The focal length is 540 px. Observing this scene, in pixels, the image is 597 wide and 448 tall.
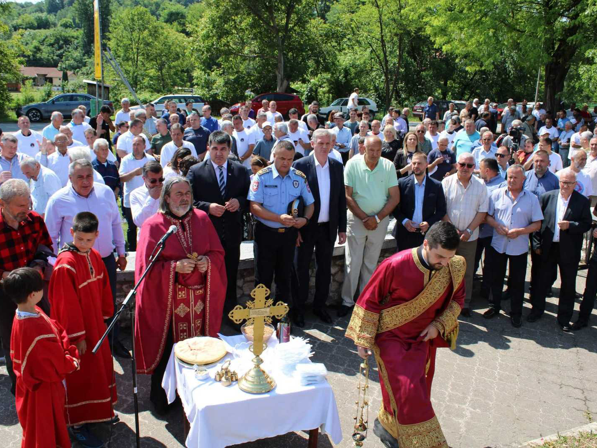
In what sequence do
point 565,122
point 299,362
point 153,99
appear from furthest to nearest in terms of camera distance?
point 153,99 > point 565,122 > point 299,362

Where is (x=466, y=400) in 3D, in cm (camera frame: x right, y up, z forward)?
(158, -165, 507)

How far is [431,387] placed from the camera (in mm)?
5305

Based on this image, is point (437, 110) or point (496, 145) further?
point (437, 110)

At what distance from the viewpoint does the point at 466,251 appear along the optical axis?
7.01 meters

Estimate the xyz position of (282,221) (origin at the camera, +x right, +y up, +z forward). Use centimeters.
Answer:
(-17, 3, 587)

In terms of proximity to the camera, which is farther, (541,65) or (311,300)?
(541,65)

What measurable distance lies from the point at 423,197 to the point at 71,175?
4.05 metres

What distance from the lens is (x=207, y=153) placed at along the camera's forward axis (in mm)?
6494

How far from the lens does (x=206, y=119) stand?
12378 mm

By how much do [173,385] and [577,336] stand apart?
4929 mm

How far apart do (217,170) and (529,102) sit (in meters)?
34.9

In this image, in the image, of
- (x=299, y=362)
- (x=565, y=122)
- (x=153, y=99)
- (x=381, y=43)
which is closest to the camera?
(x=299, y=362)

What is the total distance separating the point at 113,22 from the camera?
47667 millimetres

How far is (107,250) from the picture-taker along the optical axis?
17.0 feet

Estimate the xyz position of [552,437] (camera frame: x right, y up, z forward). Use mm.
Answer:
(2116, -1774, 4494)

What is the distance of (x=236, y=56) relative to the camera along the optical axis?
3156cm

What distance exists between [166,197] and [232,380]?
1.65 m

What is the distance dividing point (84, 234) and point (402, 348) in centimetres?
258

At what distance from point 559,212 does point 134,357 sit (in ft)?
17.5

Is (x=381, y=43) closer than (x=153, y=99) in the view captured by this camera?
Yes

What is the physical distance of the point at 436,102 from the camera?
27.2m

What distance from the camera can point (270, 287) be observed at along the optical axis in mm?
6559
